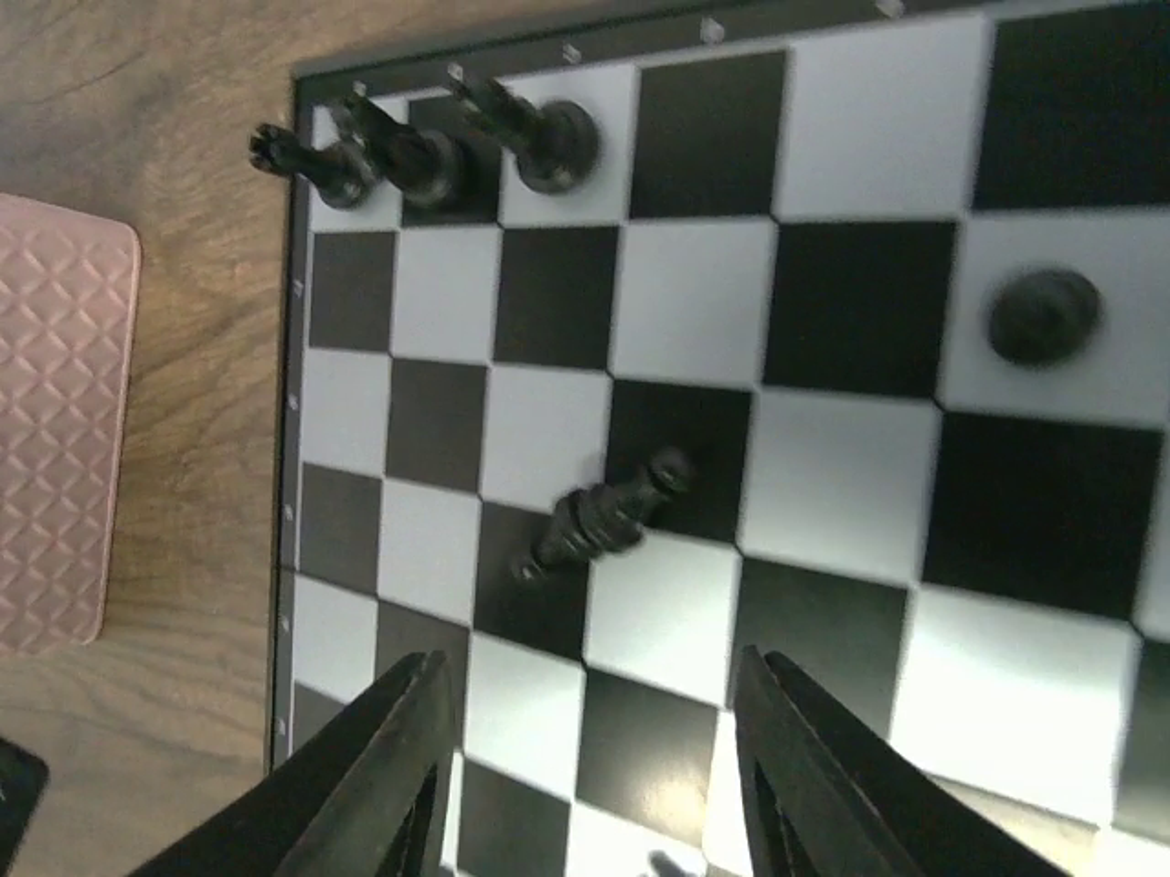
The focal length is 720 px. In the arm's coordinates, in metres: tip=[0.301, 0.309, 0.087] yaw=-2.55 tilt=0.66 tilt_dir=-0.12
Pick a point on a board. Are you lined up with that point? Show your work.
Board: pixel (924, 516)
Going straight down, the gripper lands at: (729, 607)
Gap right in the picture ≈ 0.034 m
Gap up in the picture ≈ 0.020 m
Picture right, in the arm's axes = (cos(yaw), sin(yaw)) = (cos(-2.55), sin(-2.55)) = (-0.830, -0.558)
Picture up, in the arm's axes = (-sin(yaw), cos(yaw)) = (0.558, -0.830)
Move = gap right * picture right + gap up * picture up = 0.034 * (-0.830, -0.558) + 0.020 * (0.558, -0.830) = (-0.017, -0.036) m
Target = tip + move = (0.301, 0.309) + (-0.017, -0.036) = (0.284, 0.273) m
Length of the move = sqrt((-0.017)^2 + (-0.036)^2) = 0.040 m
Lined up (within 0.02 m)? 0.040 >= 0.02, so no
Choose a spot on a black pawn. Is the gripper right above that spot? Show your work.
Black pawn: pixel (554, 141)
Going straight down, the gripper lands at: (729, 607)
Gap right in the picture ≈ -0.032 m
Gap up in the picture ≈ 0.092 m
Picture right, in the arm's axes = (cos(yaw), sin(yaw)) = (cos(-2.55), sin(-2.55)) = (-0.830, -0.558)
Picture up, in the arm's axes = (-sin(yaw), cos(yaw)) = (0.558, -0.830)
Move = gap right * picture right + gap up * picture up = -0.032 * (-0.830, -0.558) + 0.092 * (0.558, -0.830) = (0.078, -0.059) m
Target = tip + move = (0.301, 0.309) + (0.078, -0.059) = (0.379, 0.250) m
Length of the move = sqrt(0.078^2 + (-0.059)^2) = 0.098 m
Lined up (within 0.02 m)? 0.098 >= 0.02, so no
